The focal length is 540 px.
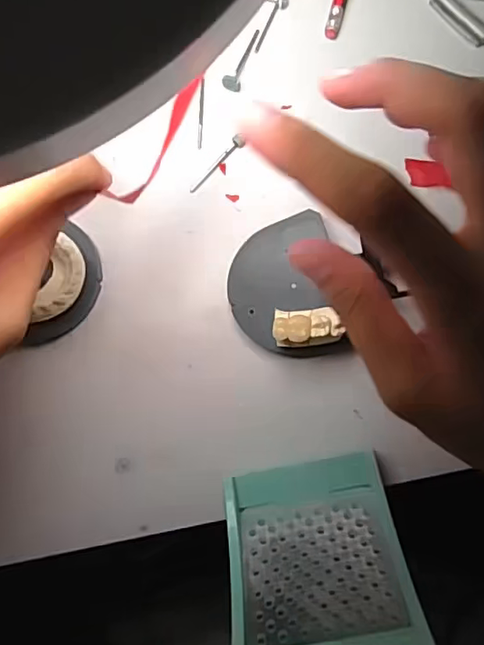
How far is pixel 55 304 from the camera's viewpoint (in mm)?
274

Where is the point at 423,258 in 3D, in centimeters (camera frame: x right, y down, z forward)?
(5.1, -1.8, 14.9)

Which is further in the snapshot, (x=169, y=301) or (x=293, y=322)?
(x=169, y=301)

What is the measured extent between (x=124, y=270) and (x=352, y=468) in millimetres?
156

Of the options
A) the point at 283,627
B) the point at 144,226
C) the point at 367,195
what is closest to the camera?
the point at 367,195

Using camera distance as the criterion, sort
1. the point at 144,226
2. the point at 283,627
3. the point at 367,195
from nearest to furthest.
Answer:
the point at 367,195
the point at 283,627
the point at 144,226

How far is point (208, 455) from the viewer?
29.4 centimetres

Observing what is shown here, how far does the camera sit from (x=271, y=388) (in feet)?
0.98

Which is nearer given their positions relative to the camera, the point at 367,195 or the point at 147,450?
the point at 367,195

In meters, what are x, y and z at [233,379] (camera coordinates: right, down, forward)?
(-0.005, 0.030, 0.296)

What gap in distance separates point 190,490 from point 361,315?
151 millimetres

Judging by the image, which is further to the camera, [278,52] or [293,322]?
[278,52]

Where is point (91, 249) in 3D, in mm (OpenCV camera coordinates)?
(-83, -41, 297)

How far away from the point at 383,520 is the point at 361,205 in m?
0.17

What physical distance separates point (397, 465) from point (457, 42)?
0.774ft

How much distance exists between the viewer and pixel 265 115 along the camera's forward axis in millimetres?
155

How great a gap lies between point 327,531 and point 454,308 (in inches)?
5.77

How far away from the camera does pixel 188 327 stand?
0.966 feet

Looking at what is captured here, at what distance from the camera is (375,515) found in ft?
0.85

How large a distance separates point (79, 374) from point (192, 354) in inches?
2.37

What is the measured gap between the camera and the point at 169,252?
0.29 meters

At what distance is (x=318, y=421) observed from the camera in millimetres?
295

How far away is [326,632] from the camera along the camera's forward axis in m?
0.23
